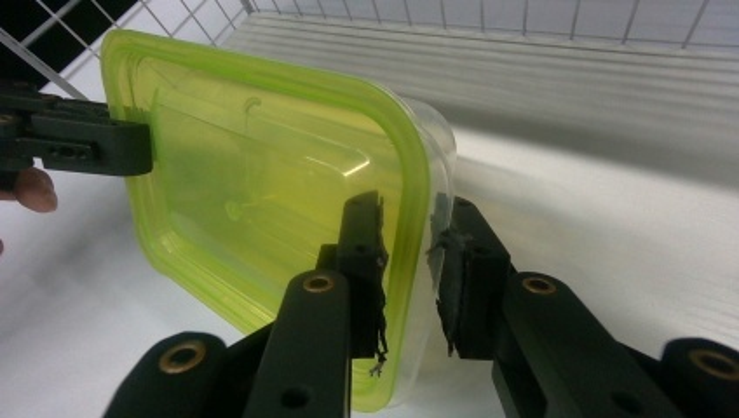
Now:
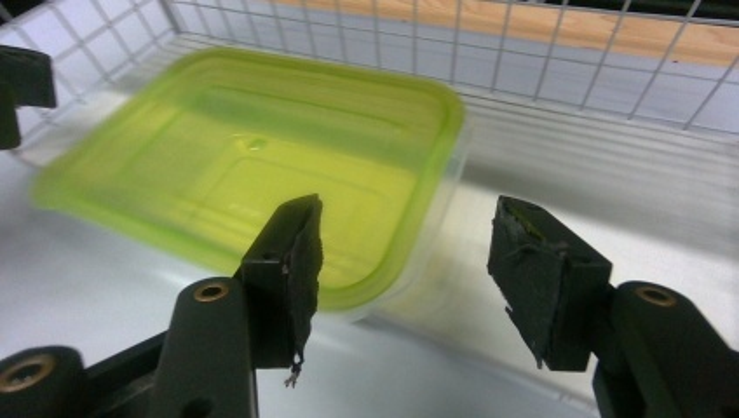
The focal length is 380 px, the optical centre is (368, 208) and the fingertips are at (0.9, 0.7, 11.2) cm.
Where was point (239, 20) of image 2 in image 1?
out of view
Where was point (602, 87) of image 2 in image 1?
[713, 15]
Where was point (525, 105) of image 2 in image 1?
[611, 50]
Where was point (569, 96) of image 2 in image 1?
[669, 32]
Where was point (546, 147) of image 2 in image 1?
[635, 97]
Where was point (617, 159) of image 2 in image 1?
[724, 104]
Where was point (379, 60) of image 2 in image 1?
[443, 16]
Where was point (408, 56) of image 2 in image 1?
[476, 9]
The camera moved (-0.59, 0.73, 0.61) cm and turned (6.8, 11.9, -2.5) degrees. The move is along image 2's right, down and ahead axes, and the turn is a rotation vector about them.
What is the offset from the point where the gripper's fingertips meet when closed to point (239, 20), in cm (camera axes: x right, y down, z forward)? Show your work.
Match in image 1: out of view, so can't triangulate
Depth by eye ~ 29.2 cm
Right of the camera ~ -10.0 cm
Down from the camera ~ -14.6 cm
From the fingertips = (right, down, depth) - fingertips = (-10.0, -14.6, 29.2) - (0.9, 0.7, 11.2) = (-10.9, -15.3, 18.0) cm
Between the fingers? no
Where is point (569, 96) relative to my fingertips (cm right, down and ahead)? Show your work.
Match in image 1: (669, 32)
Lens distortion: small
With the camera's turn undone = (669, 32) rotated by (-6.8, -11.9, 2.5) degrees = (554, 111)
Disparity in x = 554 - 569 = -15 px
Pixels from centre = 554 - 368 = 186 px
Depth = (focal length * move right - pixels from centre * move ahead) / disparity = (380 * (-0.59) - 186 * 0.61) / (-15) = (-224.2 - 113.46) / (-15) = -337.66 / (-15) = 22.5 cm
Right of the camera = (x - centre x) * depth / focal length = (569 - 368) * 22.5 / 380 = 11.9 cm
Down from the camera = (y - centre y) * depth / focal length = (96 - 208) * 22.5 / 380 = -6.6 cm
From the fingertips = (right, down, depth) - fingertips = (11.9, -6.6, 22.5) - (0.9, 0.7, 11.2) = (11.0, -7.3, 11.3) cm
Between the fingers? no
